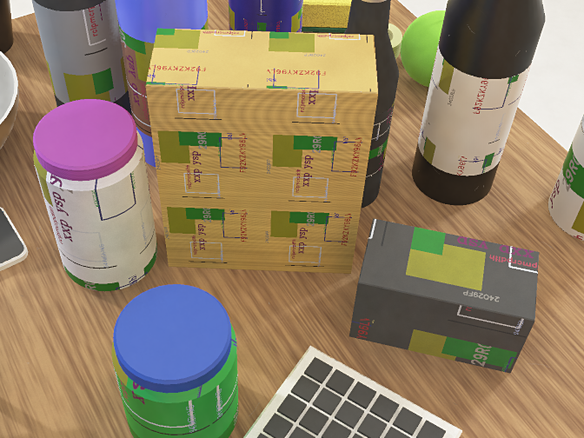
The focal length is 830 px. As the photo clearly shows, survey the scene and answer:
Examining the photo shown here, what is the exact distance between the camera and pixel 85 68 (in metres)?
0.745

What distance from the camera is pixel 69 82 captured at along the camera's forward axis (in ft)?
2.489

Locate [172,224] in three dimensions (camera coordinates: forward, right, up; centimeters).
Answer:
(66.9, -9.7, -0.5)

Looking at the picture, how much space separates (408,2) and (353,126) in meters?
1.787

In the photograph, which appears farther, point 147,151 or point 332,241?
point 147,151

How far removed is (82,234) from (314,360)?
7.99 inches

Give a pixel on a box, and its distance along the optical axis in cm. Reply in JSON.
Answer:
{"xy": [262, 146], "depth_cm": 60.0}

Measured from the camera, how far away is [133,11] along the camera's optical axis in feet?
2.150

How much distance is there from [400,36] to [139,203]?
15.79 inches

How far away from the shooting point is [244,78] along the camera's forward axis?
0.565m

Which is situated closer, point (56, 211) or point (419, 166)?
point (56, 211)

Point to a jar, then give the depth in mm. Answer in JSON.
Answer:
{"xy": [176, 364], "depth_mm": 521}

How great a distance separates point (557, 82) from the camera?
207.0cm

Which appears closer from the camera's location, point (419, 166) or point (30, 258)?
point (30, 258)

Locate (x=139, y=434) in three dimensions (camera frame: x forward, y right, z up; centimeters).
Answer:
(58.1, -10.8, -15.2)

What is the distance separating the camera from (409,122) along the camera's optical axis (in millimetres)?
843

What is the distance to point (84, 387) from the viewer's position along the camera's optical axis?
0.635m

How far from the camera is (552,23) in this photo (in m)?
2.225

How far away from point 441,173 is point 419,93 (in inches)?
6.06
